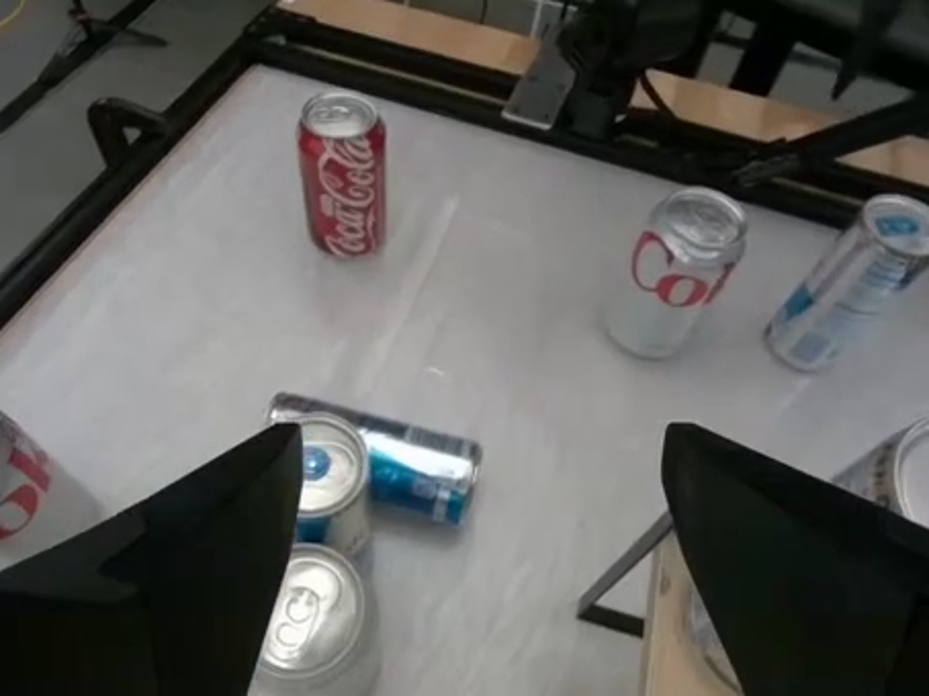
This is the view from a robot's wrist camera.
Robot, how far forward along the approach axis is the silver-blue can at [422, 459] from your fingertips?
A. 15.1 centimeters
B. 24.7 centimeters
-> B.
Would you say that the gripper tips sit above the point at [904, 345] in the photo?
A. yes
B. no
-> B.
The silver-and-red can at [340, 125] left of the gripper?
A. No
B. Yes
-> B.
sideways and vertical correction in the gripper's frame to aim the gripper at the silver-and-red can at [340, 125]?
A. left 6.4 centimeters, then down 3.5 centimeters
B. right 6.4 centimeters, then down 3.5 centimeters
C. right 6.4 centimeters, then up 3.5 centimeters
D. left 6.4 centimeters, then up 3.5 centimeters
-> D.
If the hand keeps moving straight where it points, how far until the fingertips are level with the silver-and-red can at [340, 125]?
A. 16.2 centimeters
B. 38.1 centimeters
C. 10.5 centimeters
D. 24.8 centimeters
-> B.
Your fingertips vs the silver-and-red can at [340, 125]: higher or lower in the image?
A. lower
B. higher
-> A.
